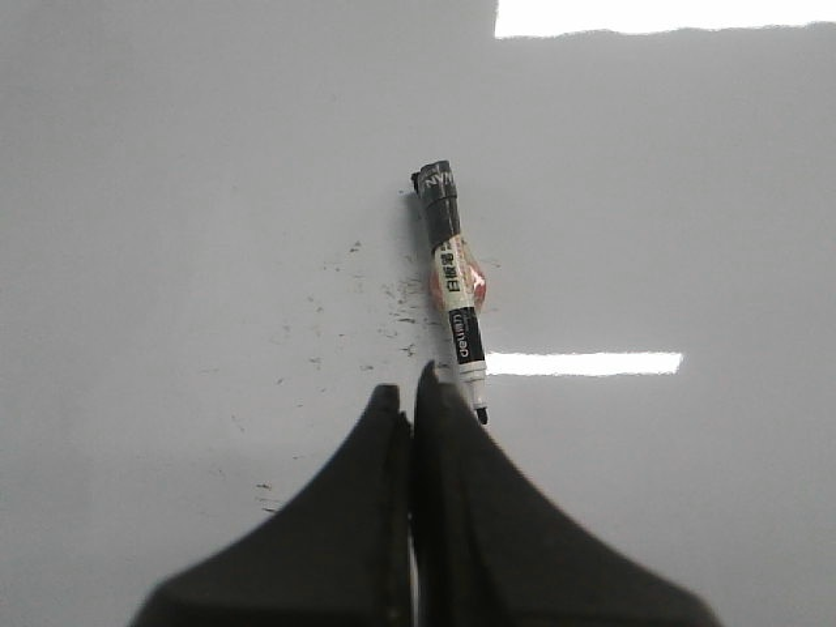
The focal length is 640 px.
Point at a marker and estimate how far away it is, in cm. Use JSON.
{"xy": [434, 183], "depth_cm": 33.4}
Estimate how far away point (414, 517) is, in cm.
11.0
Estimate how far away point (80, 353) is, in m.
0.343
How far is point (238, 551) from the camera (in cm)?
6.5
